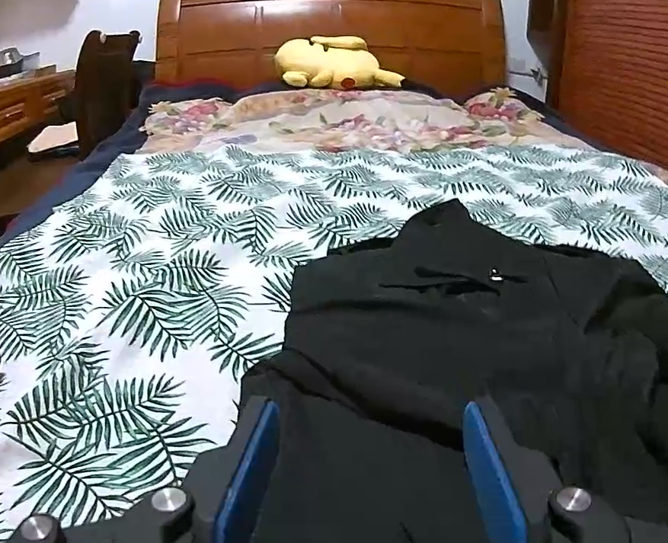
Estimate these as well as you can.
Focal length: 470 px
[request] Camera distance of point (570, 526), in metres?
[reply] 0.064
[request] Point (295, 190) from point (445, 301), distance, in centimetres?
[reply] 36.5
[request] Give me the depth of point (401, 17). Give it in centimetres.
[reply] 172.6
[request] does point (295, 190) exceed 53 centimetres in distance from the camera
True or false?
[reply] true
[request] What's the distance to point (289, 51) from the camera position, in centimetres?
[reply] 156.7
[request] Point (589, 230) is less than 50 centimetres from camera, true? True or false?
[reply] false
